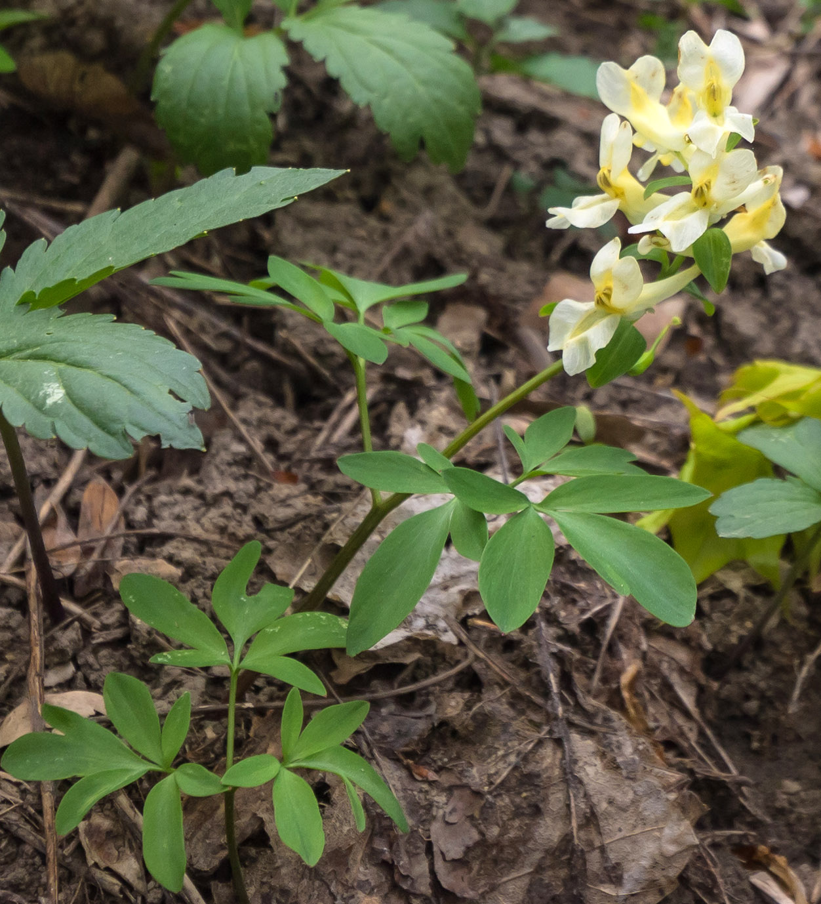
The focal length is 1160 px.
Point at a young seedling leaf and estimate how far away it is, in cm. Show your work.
Pixel: (146, 232)
Edge pixels: (0, 289), (341, 170)
Span in pixels = sqrt((341 - 0)^2 + (289 - 170)^2) = 361 px
Physical span: about 5.0 cm
Distance = focal length * physical span / span in pixels = 1160 * 5.0 / 361 = 16.1 cm
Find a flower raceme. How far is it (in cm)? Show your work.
Pixel: (664, 214)
Edge pixels: (580, 372), (734, 35)
Span in pixels = sqrt((734 - 580)^2 + (372 - 35)^2) = 371 px
Physical span: about 5.2 cm
Distance = focal length * physical span / span in pixels = 1160 * 5.2 / 371 = 16.3 cm
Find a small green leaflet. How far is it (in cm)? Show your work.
Pixel: (397, 77)
Edge pixels: (311, 10), (473, 138)
Span in pixels = sqrt((473 - 311)^2 + (138 - 10)^2) = 206 px
Physical span: about 4.2 cm
Distance = focal length * physical span / span in pixels = 1160 * 4.2 / 206 = 23.7 cm
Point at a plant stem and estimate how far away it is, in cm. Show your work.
Pixel: (401, 496)
Edge pixels: (294, 607), (560, 361)
Span in pixels = sqrt((560 - 294)^2 + (607 - 361)^2) = 362 px
Physical span: about 5.4 cm
Distance = focal length * physical span / span in pixels = 1160 * 5.4 / 362 = 17.3 cm
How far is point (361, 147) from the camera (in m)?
0.278
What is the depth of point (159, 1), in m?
0.265
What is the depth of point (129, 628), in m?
0.187
